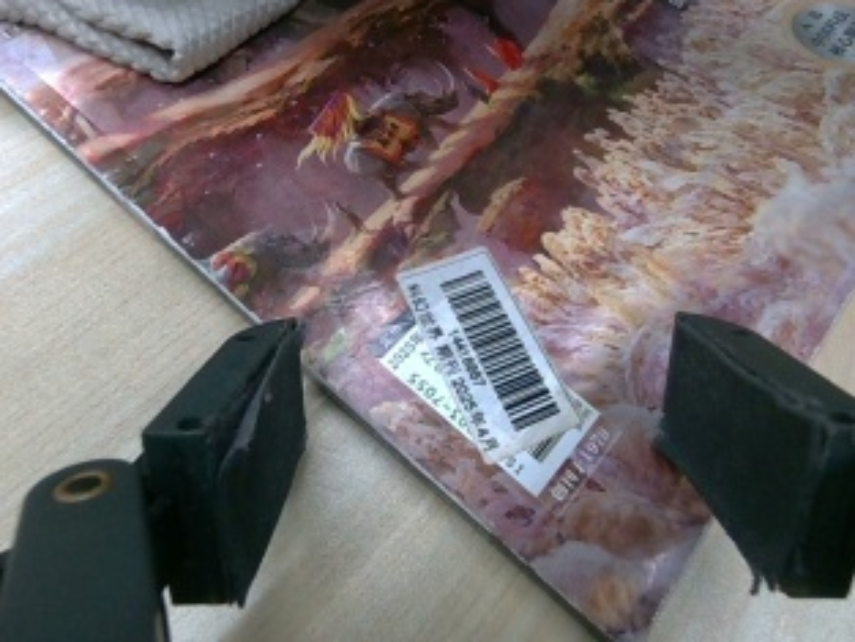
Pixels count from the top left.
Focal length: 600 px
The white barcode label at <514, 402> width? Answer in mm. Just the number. 18
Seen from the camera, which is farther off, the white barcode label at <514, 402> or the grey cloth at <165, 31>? grey cloth
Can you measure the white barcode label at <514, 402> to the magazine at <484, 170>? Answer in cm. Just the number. 5.3
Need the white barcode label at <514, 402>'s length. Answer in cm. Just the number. 3.8
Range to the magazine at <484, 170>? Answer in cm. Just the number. 12.8
